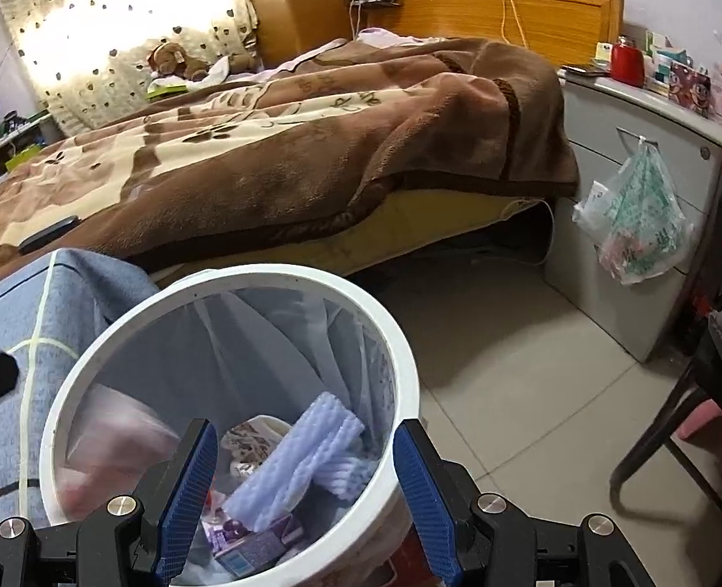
[INFO] depth at point (50, 159): 44.5 inches
[INFO] camera proximity point (545, 343) vs point (116, 34): point (545, 343)
[INFO] Euclidean point (556, 74)–point (545, 343): 24.6 inches
[INFO] range to point (556, 74): 28.4 inches
[INFO] point (11, 188) depth (from camera): 36.4 inches
[INFO] farthest of point (231, 77) and point (633, 329): point (231, 77)
